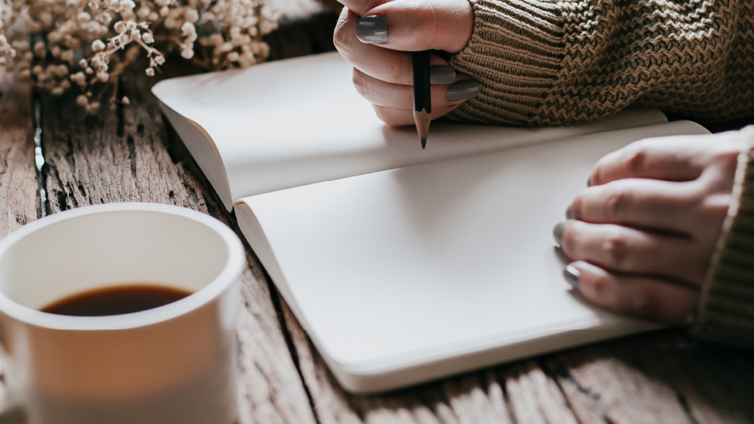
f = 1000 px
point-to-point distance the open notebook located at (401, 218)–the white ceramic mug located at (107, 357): 15.8 cm
